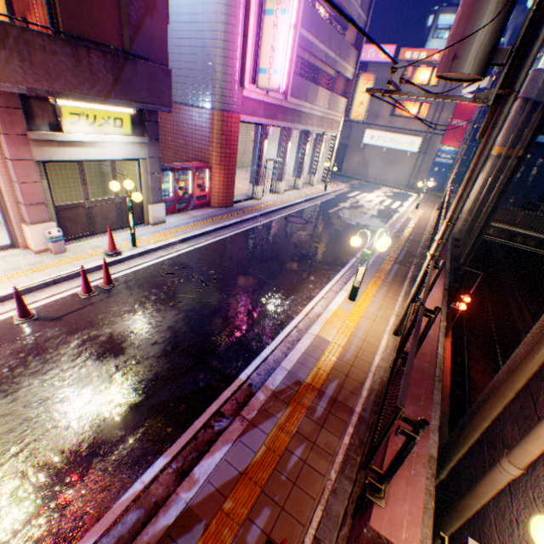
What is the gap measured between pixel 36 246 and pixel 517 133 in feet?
83.9

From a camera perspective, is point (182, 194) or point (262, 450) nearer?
point (262, 450)

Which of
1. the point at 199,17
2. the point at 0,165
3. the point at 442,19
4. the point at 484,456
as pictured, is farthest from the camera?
the point at 442,19

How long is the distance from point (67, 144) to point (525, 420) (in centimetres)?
1163

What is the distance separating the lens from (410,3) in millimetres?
46375

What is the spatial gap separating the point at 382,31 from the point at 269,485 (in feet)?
225

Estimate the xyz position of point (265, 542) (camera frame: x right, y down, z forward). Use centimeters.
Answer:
(-8, 328, 329)

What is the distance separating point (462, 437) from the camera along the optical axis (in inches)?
177

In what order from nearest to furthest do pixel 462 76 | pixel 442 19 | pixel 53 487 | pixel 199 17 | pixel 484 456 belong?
1. pixel 53 487
2. pixel 484 456
3. pixel 462 76
4. pixel 199 17
5. pixel 442 19

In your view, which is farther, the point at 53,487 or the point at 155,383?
the point at 155,383

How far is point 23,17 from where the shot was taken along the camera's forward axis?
6746 millimetres

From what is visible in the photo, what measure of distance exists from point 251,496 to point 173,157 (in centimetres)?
1535

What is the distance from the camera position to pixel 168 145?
14.7 meters

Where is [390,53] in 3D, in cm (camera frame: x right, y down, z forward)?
(1221, -2254, 2802)

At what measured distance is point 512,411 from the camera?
4.08m

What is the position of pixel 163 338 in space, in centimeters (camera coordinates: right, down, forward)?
(-248, 153, 623)

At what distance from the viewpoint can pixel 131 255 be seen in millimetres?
8930

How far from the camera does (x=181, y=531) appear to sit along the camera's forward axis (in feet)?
10.8

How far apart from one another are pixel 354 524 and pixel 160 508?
2504 mm

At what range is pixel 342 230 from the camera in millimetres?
15008

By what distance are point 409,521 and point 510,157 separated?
2299 cm

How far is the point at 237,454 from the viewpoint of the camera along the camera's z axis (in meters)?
4.13

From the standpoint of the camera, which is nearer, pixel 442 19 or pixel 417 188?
pixel 417 188
